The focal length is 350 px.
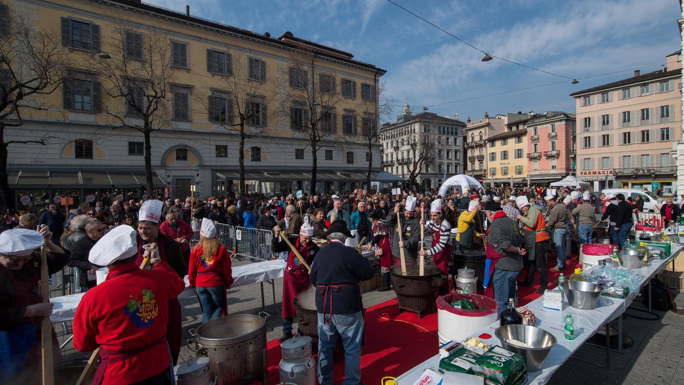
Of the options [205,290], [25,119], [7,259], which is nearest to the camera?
[7,259]

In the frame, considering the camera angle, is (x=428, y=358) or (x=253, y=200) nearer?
(x=428, y=358)

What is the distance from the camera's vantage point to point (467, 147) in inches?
3098

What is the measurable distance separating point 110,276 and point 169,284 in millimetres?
400

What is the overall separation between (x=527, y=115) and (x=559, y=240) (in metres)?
74.9

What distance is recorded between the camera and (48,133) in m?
22.2

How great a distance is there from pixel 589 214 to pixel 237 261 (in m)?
10.8

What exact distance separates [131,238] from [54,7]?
28.6 metres

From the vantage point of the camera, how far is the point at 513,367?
2623mm

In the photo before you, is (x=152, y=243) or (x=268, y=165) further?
(x=268, y=165)

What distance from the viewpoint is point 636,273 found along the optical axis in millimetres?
5653

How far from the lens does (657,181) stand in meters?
43.9

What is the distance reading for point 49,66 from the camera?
16.7 m

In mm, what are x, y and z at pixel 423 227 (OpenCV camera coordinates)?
(1529, 657, 6556)

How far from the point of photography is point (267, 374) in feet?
14.2

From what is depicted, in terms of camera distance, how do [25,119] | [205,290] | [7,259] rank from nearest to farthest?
1. [7,259]
2. [205,290]
3. [25,119]

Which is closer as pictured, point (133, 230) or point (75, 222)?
point (133, 230)

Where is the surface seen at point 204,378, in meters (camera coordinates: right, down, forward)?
(-1.21, 1.64, 3.06)

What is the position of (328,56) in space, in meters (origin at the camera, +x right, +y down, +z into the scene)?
(-1.35, -13.86, 35.29)

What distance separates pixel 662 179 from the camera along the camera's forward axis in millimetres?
43552

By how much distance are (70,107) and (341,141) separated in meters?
22.2

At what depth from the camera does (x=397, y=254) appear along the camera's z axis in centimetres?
735

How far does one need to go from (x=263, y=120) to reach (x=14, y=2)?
56.4 feet
